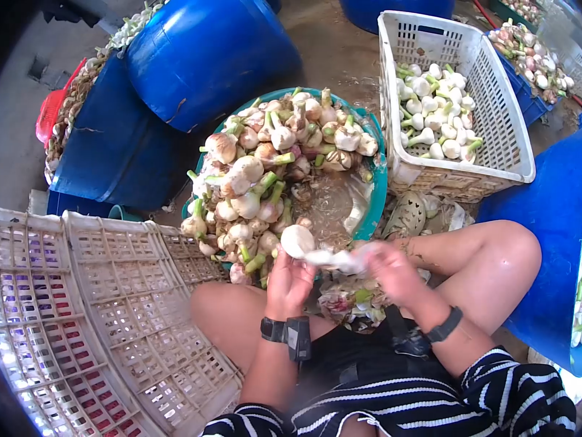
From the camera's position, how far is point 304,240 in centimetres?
36.6

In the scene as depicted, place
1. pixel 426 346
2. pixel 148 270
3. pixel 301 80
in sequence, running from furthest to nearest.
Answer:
pixel 301 80, pixel 148 270, pixel 426 346

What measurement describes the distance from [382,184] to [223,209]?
0.368m

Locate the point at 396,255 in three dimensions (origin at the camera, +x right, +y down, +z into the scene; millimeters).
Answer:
(140, 50, 271)

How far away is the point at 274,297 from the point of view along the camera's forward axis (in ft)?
1.135

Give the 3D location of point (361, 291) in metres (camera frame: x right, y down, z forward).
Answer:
(0.184, 0.192, 0.548)

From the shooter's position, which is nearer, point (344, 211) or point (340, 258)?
point (340, 258)

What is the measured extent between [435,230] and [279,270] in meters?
0.513

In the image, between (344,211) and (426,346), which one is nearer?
(426,346)

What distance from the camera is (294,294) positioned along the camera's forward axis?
0.347 metres

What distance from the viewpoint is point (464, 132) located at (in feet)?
1.671

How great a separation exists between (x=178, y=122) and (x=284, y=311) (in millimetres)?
652

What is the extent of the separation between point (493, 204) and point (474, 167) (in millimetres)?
284

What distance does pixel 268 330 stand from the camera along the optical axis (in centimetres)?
31.7

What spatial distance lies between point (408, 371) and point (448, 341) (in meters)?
0.075

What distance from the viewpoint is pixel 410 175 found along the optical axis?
1.475 ft

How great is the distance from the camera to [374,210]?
497 mm

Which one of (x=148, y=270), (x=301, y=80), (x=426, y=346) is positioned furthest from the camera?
(x=301, y=80)

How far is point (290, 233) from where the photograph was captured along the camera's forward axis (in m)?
0.368

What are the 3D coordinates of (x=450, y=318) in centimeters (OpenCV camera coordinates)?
(22.5, 14.3, 23.5)

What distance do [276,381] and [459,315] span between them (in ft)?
0.970

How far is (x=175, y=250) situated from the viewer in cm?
60.5
